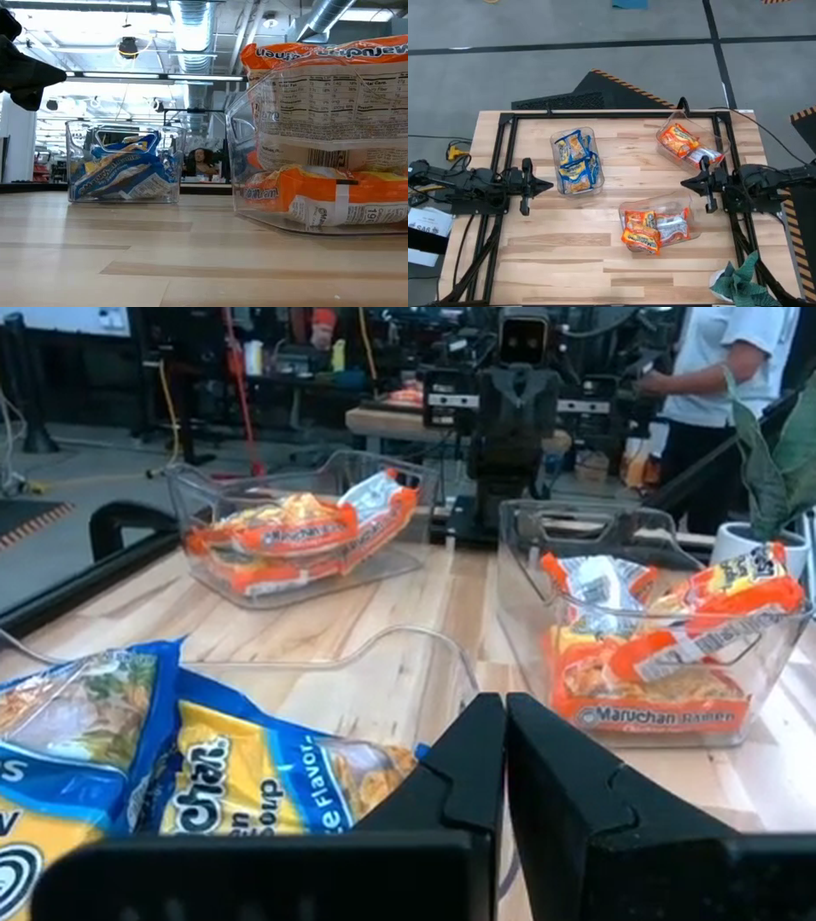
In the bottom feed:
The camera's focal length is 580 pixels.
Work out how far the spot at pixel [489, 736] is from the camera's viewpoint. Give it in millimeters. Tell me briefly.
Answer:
The estimated depth of the spot at pixel [489, 736] from the camera is 82 mm.
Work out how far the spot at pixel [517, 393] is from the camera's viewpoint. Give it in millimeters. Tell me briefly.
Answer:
The z-distance from the camera to the spot at pixel [517, 393] is 542 mm.
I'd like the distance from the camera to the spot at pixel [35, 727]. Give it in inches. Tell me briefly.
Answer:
The range from the camera to the spot at pixel [35, 727] is 8.0 in.
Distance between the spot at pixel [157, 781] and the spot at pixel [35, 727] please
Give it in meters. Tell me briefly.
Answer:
The spot at pixel [157, 781] and the spot at pixel [35, 727] are 0.044 m apart.
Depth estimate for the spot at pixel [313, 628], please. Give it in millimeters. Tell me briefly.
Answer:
From the lens, the spot at pixel [313, 628] is about 532 mm away.
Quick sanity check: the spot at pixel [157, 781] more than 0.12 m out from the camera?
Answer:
yep
